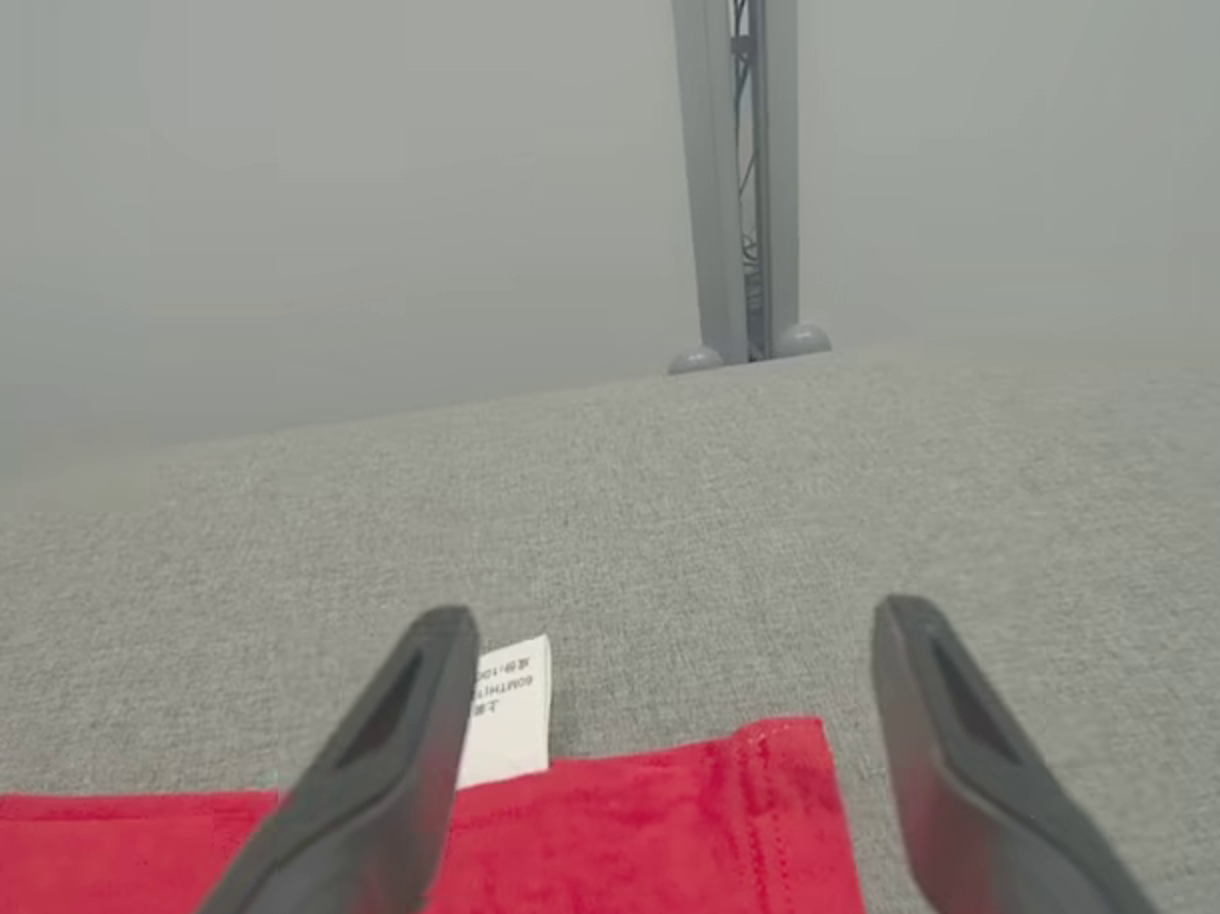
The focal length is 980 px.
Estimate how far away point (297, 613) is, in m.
0.265
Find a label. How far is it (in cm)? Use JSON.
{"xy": [507, 721], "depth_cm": 21.0}
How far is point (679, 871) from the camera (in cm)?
18.6
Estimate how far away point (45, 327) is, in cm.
57.4
